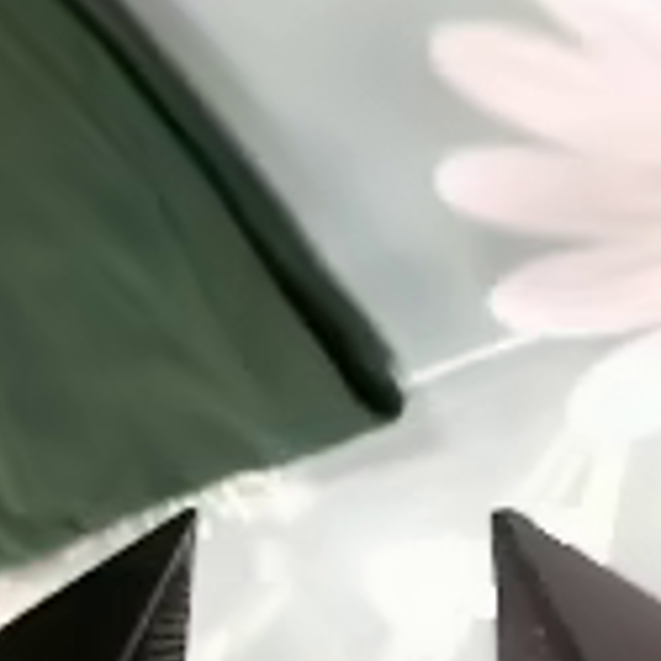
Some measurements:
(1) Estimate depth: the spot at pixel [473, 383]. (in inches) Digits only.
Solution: 8.4
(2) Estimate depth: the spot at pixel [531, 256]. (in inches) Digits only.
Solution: 7.5
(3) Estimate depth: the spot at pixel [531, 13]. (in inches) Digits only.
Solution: 6.5
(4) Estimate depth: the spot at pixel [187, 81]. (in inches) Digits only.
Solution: 8.1
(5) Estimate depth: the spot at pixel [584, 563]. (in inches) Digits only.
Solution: 6.7
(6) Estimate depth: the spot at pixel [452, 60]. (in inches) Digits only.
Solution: 7.0
